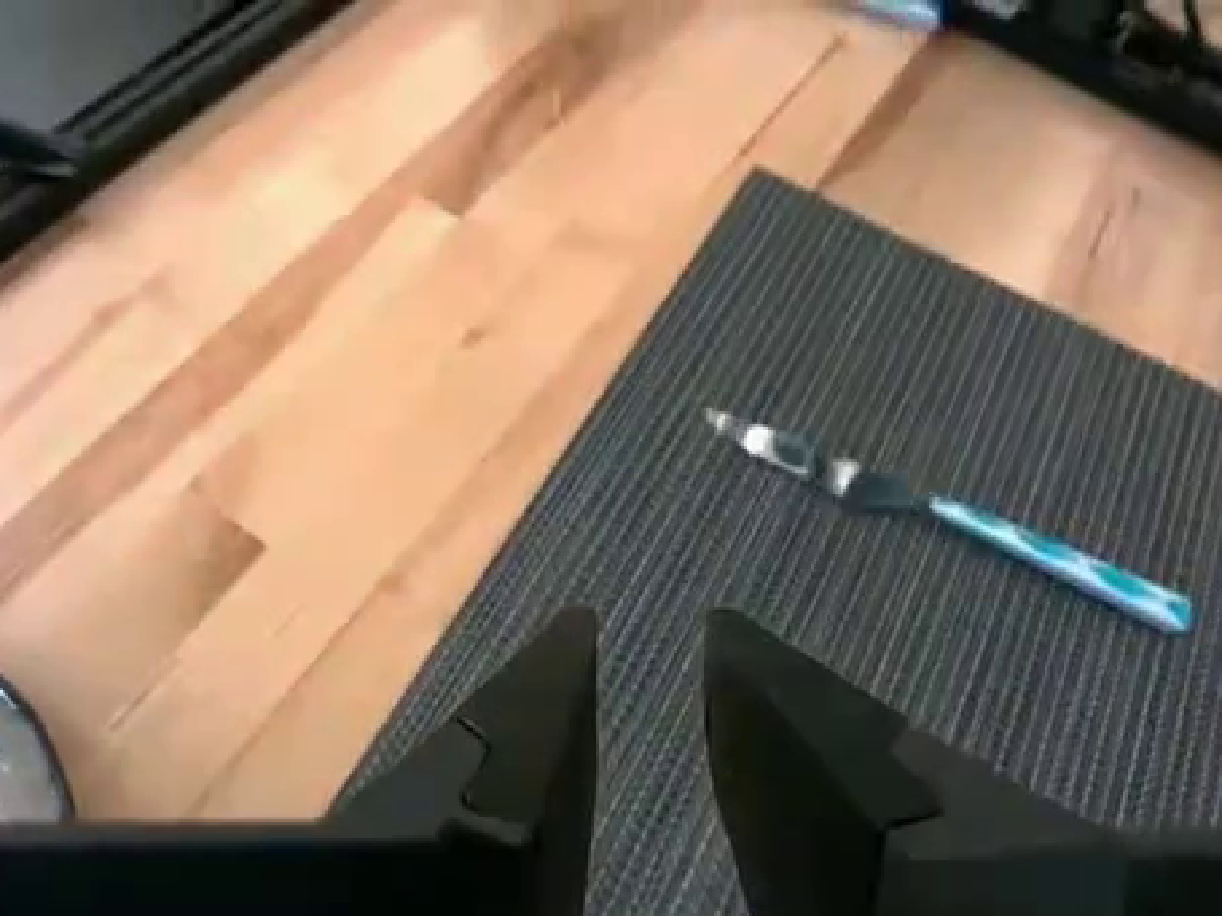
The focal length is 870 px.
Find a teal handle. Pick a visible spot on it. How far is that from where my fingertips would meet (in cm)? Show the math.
Where the fingertips would meet: at (652, 644), depth ≈ 11.0 cm
Teal handle: at (1150, 603), depth ≈ 39.4 cm
Ahead = object depth − fingertip depth = 39.4 − 11.0 = 28.4 cm
Right of the fingertips ≈ 25.5 cm
Down from the fingertips ≈ 3.1 cm
Straight-line distance = √(ahead² + right² + down²) = √(28.4² + 25.5² + 3.1²) = 38.3 cm
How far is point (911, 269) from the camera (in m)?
0.474
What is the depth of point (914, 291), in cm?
46.7
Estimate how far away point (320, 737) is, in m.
0.337
